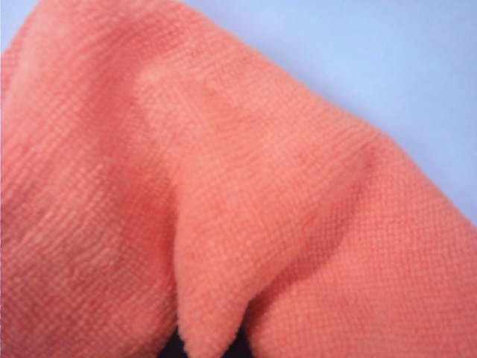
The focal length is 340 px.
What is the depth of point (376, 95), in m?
0.12
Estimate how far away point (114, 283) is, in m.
0.09
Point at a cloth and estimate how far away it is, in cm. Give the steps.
Position in the image: (186, 190)
Edges: (239, 41), (239, 327)
Span in the image = 327 - 41 = 286 px
True span: about 8.3 cm
Depth = focal length * true span / span in the image = 340 * 8.3 / 286 = 9.9 cm
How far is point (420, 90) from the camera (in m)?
0.12
